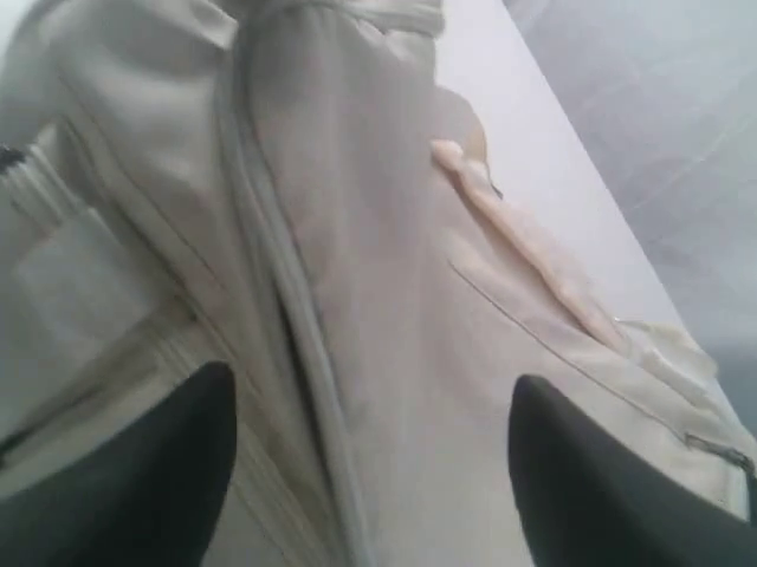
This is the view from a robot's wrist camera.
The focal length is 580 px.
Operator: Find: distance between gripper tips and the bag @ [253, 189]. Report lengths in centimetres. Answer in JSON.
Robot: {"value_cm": 9.6}
